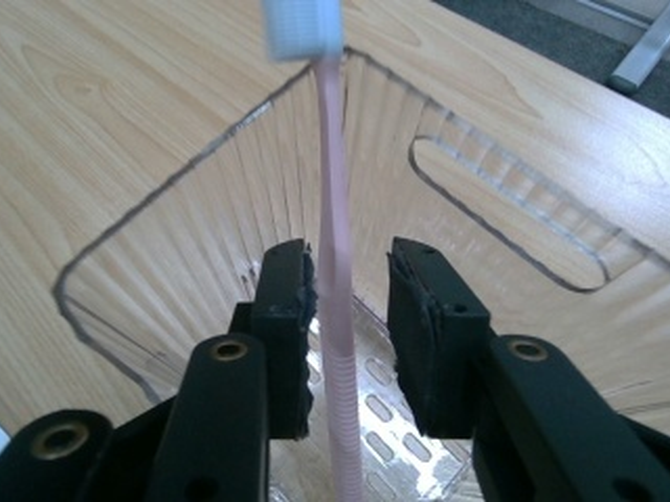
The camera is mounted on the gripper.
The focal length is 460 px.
Input: Could you tell me how far apart pixel column 367, row 425 and the holder at column 183, row 260 really are? (in meters) Leave out the unit.
Output: 0.110
Input: which of pixel column 367, row 425 and the holder at column 183, row 260 does the camera see from farther away
Output: holder at column 183, row 260
Input: What is the distance between the camera and pixel column 486, row 88? (in meters) Leave out the unit.
Output: 0.268
Input: Is pixel column 518, row 390 at a shallower depth than pixel column 356, row 84? True or false?
Output: True.
Input: What distance is pixel column 534, row 55 from the camera at? (in meters) Leave out the unit.
Output: 0.282
Input: What's the camera depth reading for pixel column 430, row 84? (in meters) Leave out the unit.
Output: 0.268
Input: From where this photo was taken, how far away is pixel column 359, row 88? (in meters) Leave out the unit.
Output: 0.265
